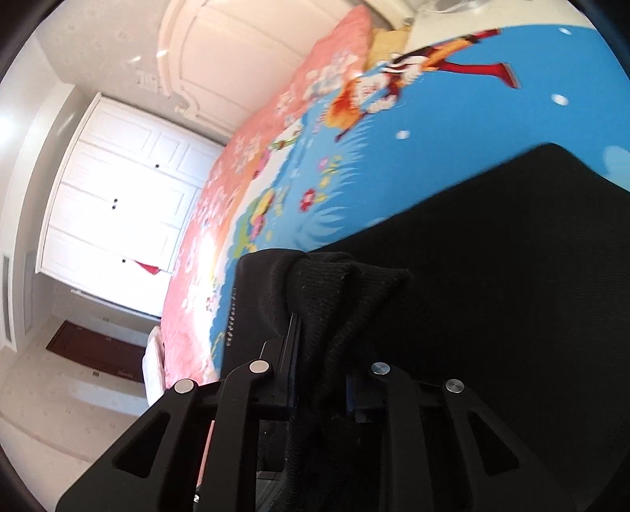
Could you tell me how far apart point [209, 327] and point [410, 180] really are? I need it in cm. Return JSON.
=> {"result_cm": 54.6}
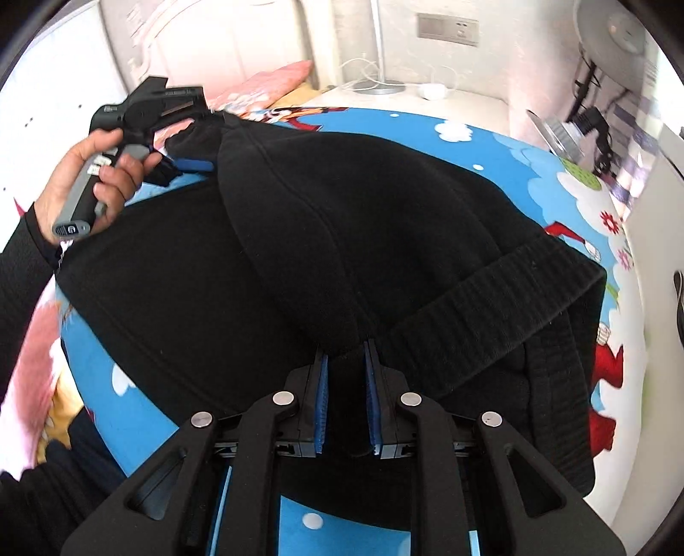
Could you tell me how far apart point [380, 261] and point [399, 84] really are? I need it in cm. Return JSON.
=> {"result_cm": 68.2}
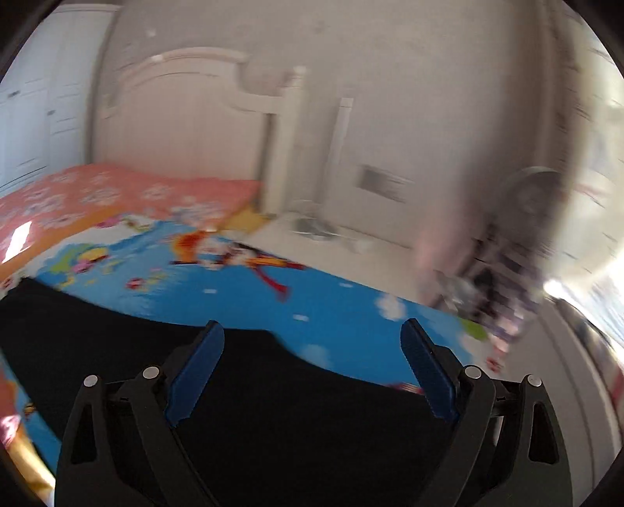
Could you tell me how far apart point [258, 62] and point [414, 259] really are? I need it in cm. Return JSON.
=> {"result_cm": 96.6}
